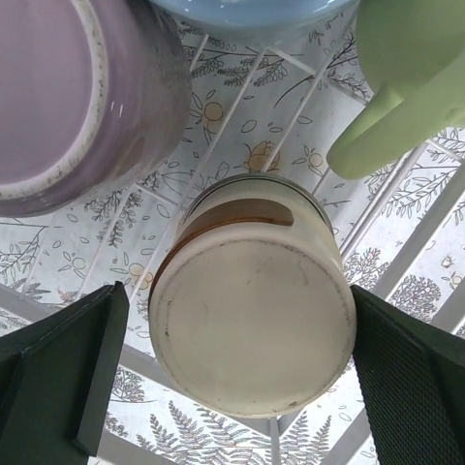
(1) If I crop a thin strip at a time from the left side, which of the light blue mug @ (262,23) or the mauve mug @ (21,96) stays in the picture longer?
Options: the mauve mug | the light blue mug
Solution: the light blue mug
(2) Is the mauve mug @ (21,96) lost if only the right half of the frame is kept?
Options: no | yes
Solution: yes
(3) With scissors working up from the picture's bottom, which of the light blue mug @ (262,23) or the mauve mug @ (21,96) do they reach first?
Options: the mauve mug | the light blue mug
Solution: the mauve mug
